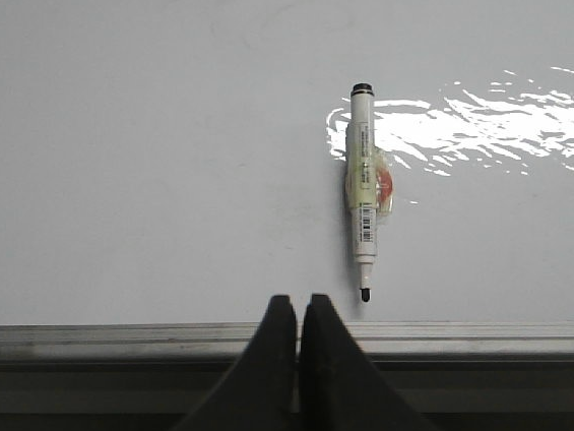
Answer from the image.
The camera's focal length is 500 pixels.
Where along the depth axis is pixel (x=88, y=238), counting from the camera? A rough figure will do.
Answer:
0.32 m.
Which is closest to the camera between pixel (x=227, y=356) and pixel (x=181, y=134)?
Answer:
Pixel (x=227, y=356).
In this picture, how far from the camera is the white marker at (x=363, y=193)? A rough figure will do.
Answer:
0.30 m.
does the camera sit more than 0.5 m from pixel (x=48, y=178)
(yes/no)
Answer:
No.
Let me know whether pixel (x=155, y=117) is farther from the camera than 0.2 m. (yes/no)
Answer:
Yes.
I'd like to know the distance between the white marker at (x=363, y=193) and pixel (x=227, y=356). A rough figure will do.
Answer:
0.12 m.
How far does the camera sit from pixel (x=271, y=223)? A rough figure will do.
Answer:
0.32 m.
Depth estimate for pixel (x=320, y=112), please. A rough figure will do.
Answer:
0.35 m.
